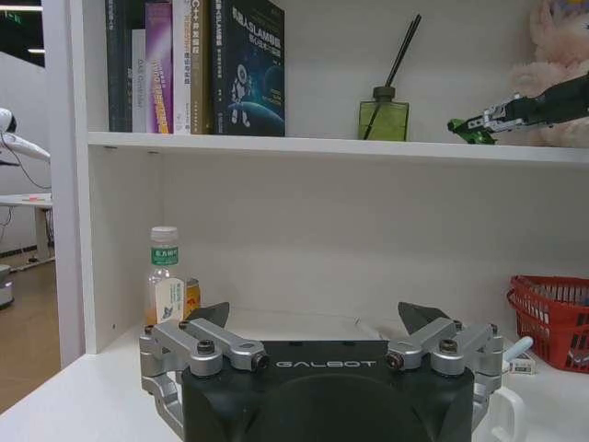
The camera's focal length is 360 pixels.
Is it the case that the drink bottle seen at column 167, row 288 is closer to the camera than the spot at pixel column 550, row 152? No.
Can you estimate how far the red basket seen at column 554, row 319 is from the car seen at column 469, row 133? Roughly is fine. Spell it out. Three hundred twenty-five millimetres.
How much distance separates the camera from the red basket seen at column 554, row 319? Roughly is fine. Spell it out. Five hundred seventy-three millimetres.
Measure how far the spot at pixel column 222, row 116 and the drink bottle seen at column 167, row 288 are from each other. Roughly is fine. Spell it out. Two hundred seventy-eight millimetres.
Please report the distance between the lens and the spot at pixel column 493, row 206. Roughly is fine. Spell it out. Seven hundred ten millimetres.
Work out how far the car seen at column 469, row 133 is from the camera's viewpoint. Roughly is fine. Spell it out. Five hundred forty-nine millimetres.
